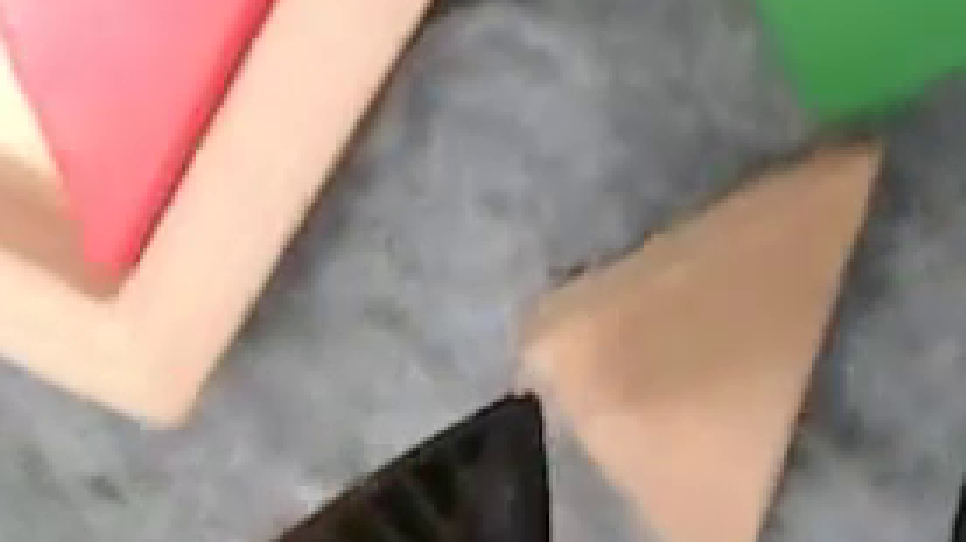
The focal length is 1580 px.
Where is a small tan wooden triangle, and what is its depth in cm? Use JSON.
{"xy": [670, 354], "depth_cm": 12.9}
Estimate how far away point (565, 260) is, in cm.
14.0
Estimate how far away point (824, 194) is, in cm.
12.4
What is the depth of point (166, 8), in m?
0.118
